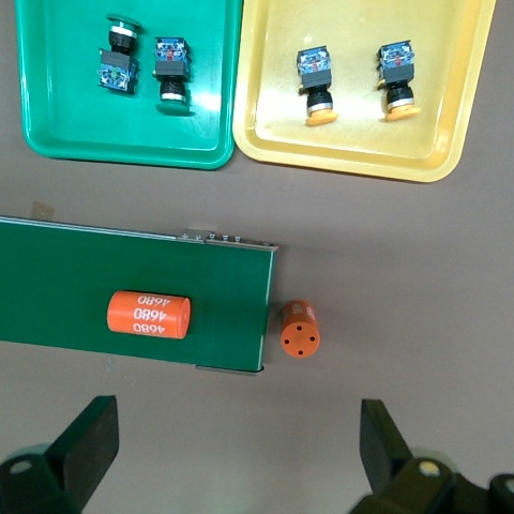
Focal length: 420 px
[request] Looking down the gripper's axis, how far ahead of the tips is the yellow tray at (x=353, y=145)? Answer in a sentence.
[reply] For the fingertips to be even with the yellow tray at (x=353, y=145), the arm must advance 35.9 centimeters.
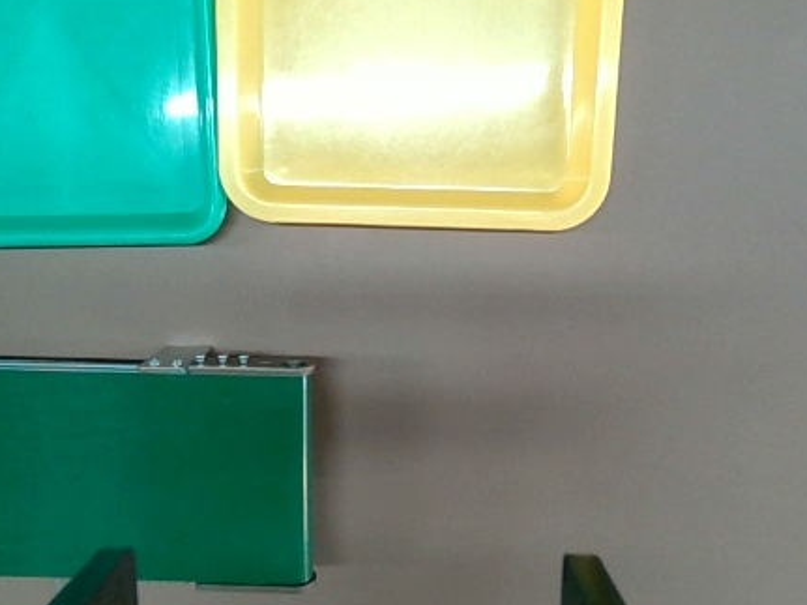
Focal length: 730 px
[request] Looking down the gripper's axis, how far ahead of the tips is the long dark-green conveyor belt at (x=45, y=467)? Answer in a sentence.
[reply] For the fingertips to be even with the long dark-green conveyor belt at (x=45, y=467), the arm must advance 31.7 centimeters.
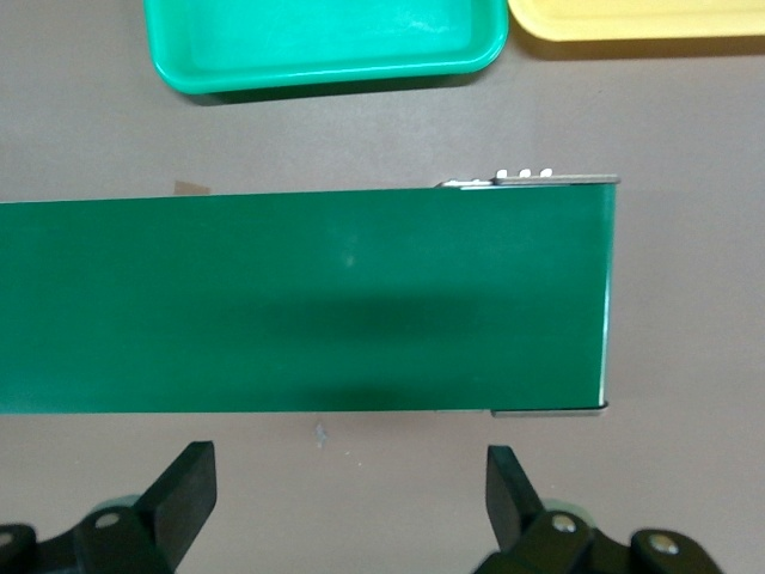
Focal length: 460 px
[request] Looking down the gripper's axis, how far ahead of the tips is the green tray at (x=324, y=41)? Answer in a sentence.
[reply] For the fingertips to be even with the green tray at (x=324, y=41), the arm must advance 20.7 centimeters.
